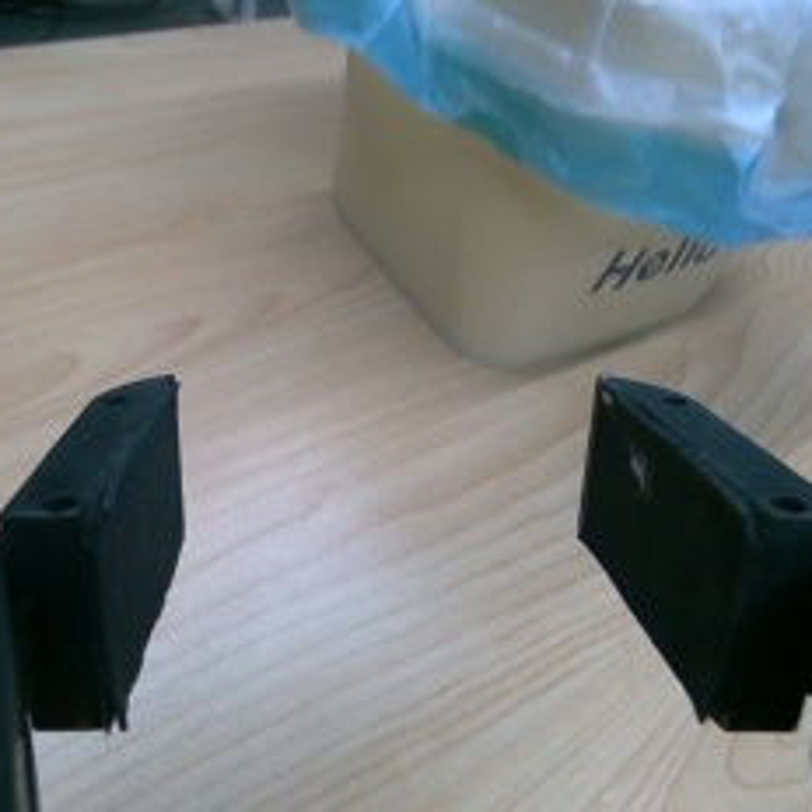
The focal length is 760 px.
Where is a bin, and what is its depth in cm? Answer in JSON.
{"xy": [519, 250], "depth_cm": 26.5}
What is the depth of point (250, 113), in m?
0.408
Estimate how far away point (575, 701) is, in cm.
21.8
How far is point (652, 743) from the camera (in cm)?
21.3
